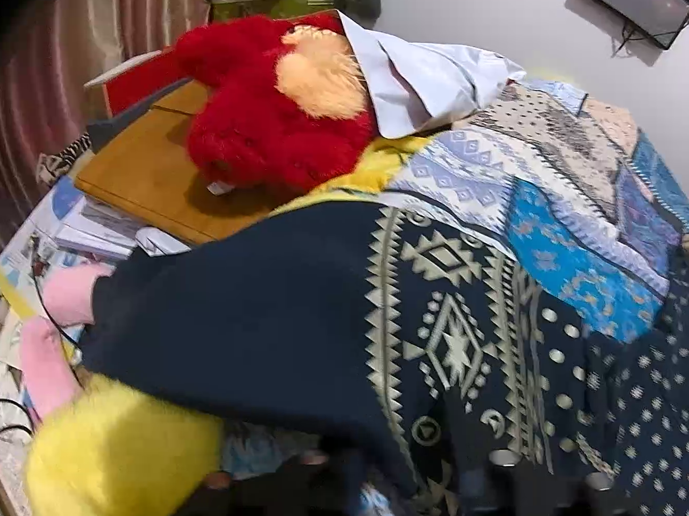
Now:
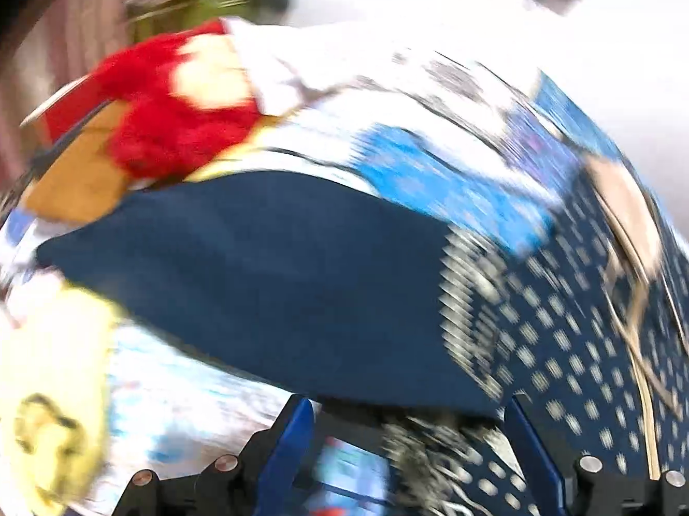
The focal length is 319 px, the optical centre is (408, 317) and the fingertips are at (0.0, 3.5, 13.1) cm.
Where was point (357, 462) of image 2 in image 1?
out of view
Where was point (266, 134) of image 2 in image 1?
[398, 168]
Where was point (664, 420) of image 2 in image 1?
out of view
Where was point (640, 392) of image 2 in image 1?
out of view
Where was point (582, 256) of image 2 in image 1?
[681, 349]
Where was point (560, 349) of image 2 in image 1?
[654, 448]
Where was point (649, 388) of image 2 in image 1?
out of view
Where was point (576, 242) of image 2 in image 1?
[677, 332]
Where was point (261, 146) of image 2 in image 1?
[402, 187]
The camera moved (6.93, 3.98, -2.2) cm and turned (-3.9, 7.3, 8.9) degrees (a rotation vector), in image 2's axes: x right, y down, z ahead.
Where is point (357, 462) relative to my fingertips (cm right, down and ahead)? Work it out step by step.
In image 1: out of view, so can't triangulate
Depth by eye ≈ 17.5 cm
Right of the camera ≈ -3.1 cm
Down from the camera ≈ 8.7 cm
Offset = (right, down, depth) - fingertips = (-3.1, 8.7, 17.5) - (0.0, 3.5, 13.1) = (-3.1, 5.2, 4.4) cm
Between the fingers? no
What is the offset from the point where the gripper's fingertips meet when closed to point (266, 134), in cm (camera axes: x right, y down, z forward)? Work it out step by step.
In image 1: (398, 168)
Lens distortion: too large to triangulate
Depth by eye ≈ 22.4 cm
Right of the camera ≈ -12.4 cm
Down from the camera ≈ -15.9 cm
Offset = (right, down, depth) - fingertips = (-12.4, -15.9, 22.4) - (0.0, 3.5, 13.1) = (-12.4, -19.4, 9.3) cm
Between the fingers? no
